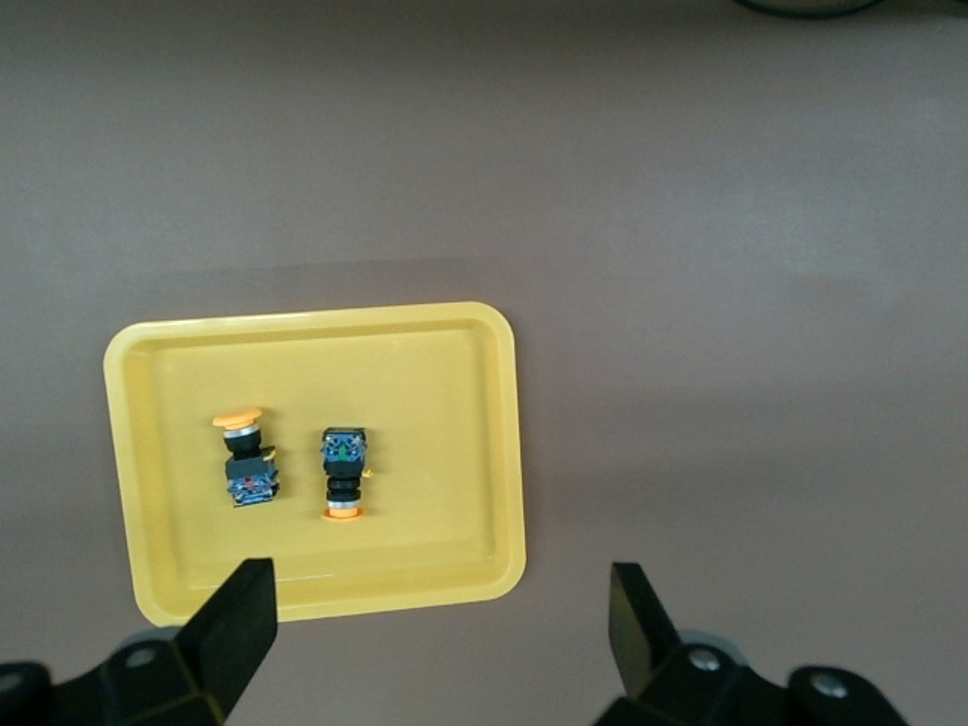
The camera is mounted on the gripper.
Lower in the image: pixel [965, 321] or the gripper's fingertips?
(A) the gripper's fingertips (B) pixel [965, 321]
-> (A) the gripper's fingertips
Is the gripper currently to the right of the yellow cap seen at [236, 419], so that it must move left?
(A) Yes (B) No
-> (A) Yes
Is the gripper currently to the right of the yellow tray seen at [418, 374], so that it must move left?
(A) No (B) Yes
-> (B) Yes
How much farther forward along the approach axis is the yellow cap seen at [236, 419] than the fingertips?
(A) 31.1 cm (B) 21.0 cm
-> (A) 31.1 cm
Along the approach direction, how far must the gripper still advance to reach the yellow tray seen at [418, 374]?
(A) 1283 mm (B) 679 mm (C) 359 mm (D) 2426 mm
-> (C) 359 mm
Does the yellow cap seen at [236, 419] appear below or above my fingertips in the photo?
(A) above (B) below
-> (A) above
